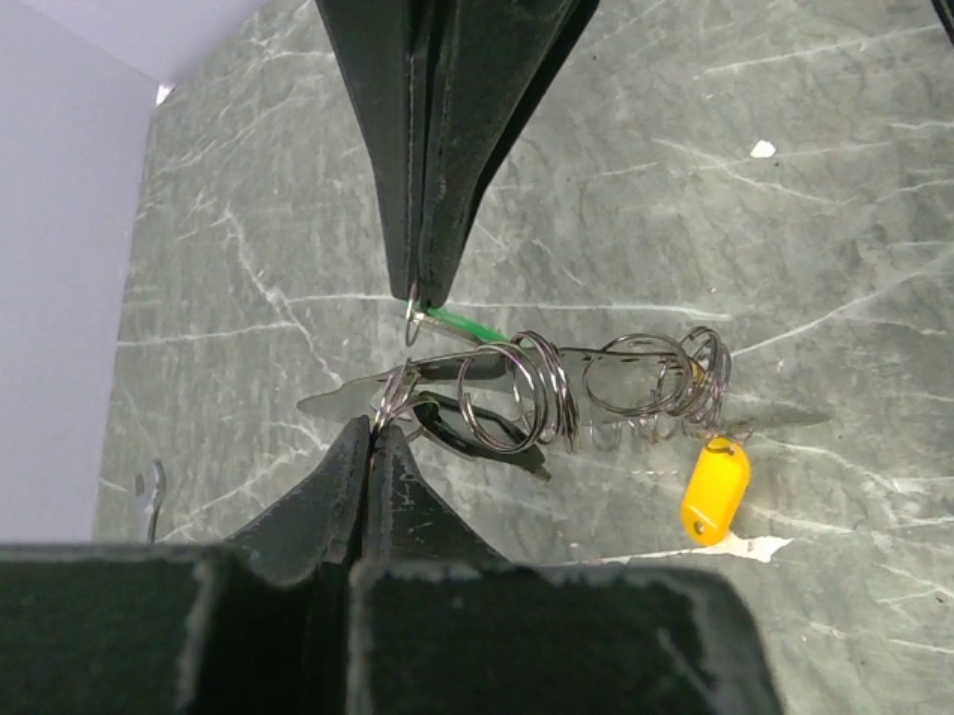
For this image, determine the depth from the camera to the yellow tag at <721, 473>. about 10.0 inches
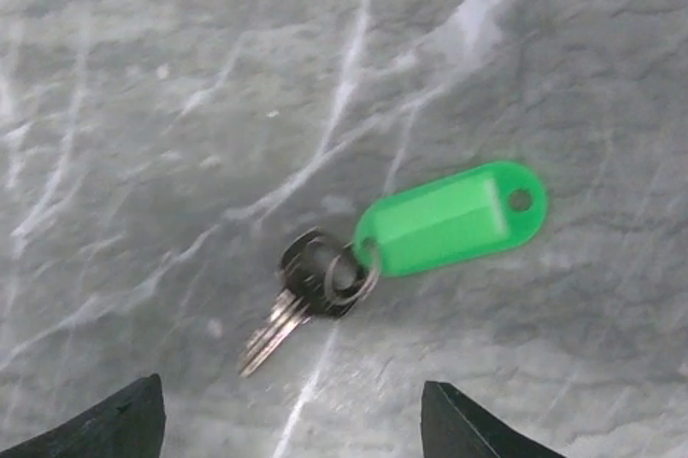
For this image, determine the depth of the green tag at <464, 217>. about 6.4 inches
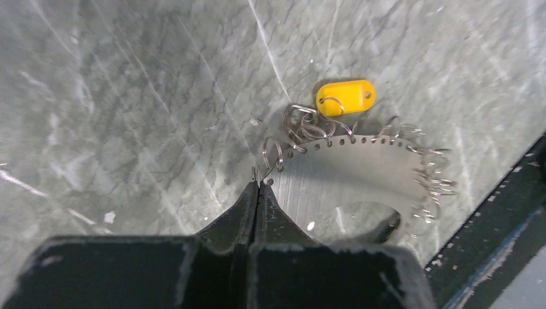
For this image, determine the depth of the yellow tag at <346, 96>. about 7.6 inches
